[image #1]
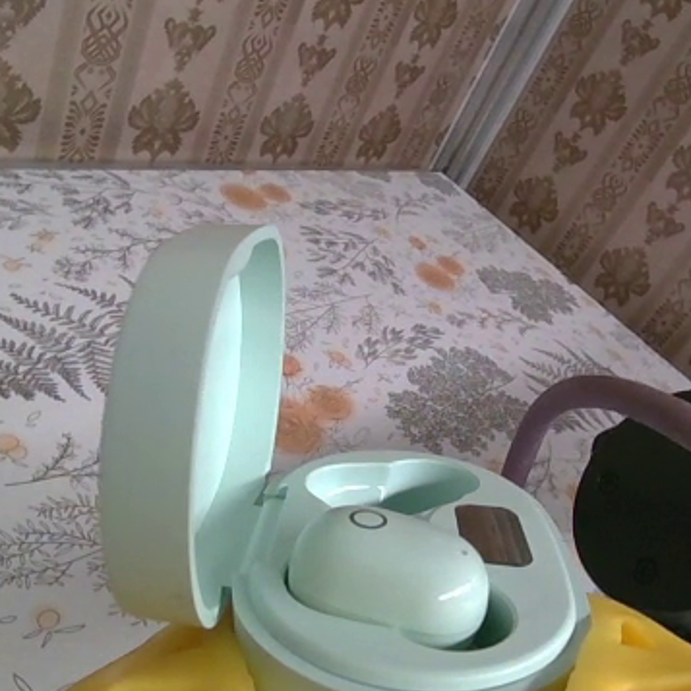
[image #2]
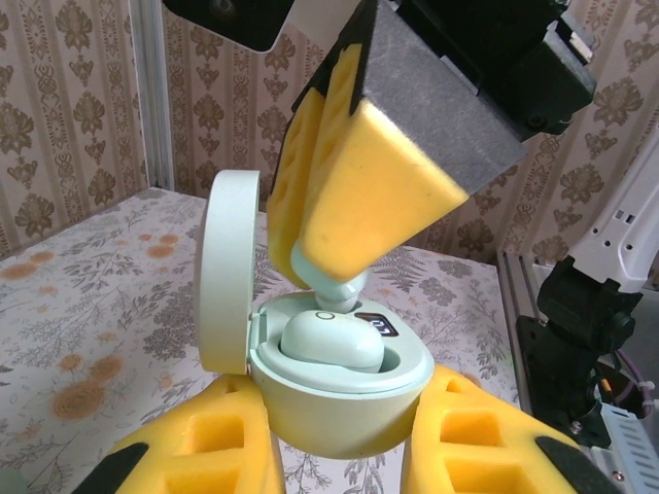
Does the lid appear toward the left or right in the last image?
left
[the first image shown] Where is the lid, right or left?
left
